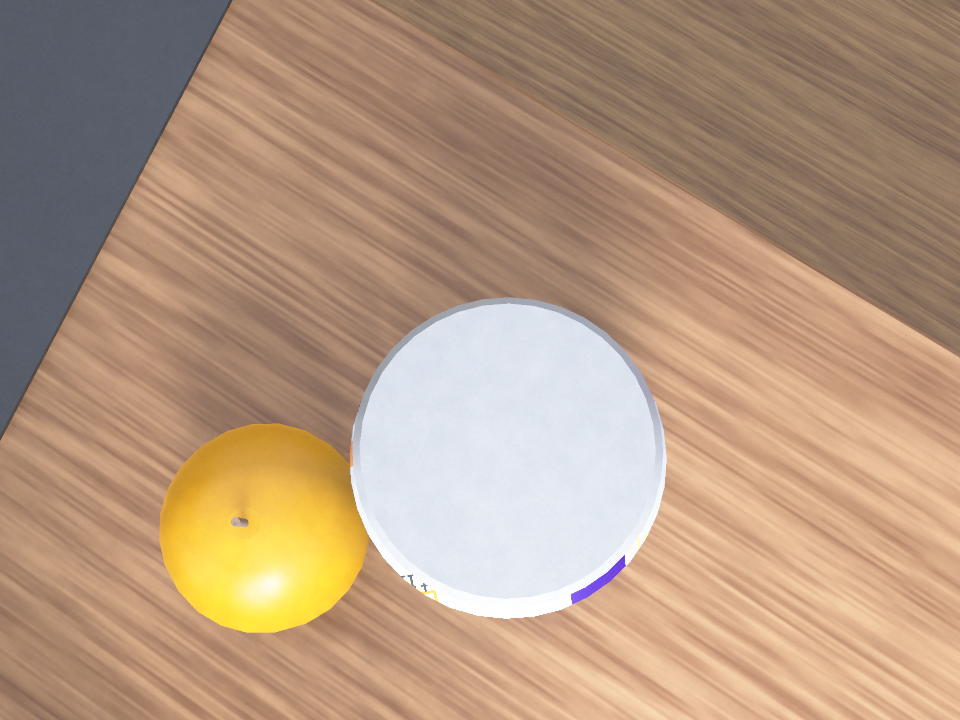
Measured from the camera, the jar at pixel x=508, y=458 is 26.2cm away.
In camera coordinates, the spot at pixel x=543, y=367 has a depth of 26.6cm.
The spot at pixel x=397, y=503 appears at a camera distance of 26.1cm.
Of the spot at pixel x=121, y=195 and the spot at pixel x=333, y=479, the lower depth value goes to the spot at pixel x=333, y=479.
